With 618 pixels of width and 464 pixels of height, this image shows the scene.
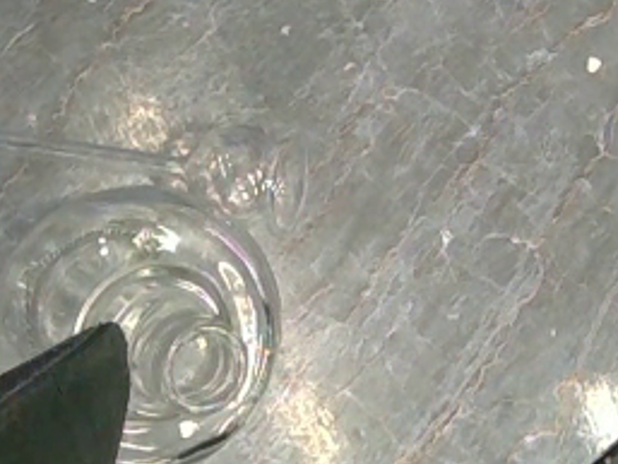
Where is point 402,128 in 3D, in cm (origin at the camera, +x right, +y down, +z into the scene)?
(3.4, -3.7, 33.7)

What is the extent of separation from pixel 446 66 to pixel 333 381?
121mm

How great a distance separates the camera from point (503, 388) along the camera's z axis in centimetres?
36.6

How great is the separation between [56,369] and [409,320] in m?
0.231

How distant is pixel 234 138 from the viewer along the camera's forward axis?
30.9cm

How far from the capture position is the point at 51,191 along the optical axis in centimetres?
28.6

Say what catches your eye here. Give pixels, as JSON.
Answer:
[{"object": "flask", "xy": [135, 323]}]

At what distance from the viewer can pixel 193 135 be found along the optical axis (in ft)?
0.996

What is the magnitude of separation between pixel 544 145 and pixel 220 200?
136mm

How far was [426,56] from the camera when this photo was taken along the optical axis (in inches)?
13.33

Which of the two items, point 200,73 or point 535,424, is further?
point 535,424

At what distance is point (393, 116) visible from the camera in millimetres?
334

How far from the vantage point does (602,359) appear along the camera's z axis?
0.388 meters

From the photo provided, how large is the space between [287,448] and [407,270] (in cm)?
7.6

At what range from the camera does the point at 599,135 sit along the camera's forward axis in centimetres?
37.8

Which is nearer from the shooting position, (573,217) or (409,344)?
(409,344)

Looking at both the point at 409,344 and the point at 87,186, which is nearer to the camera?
the point at 87,186

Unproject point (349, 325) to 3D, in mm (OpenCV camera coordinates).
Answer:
(15, 33, 333)
